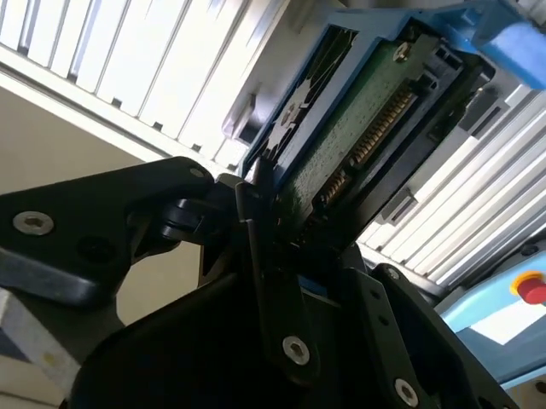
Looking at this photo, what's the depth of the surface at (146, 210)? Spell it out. Ninety-five millimetres
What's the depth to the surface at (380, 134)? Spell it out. One hundred millimetres
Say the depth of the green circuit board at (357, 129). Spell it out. One hundred five millimetres
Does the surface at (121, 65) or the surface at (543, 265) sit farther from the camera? The surface at (543, 265)
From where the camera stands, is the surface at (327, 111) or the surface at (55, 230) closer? The surface at (55, 230)
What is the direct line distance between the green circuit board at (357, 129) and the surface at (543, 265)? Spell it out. Three hundred seventy-six millimetres
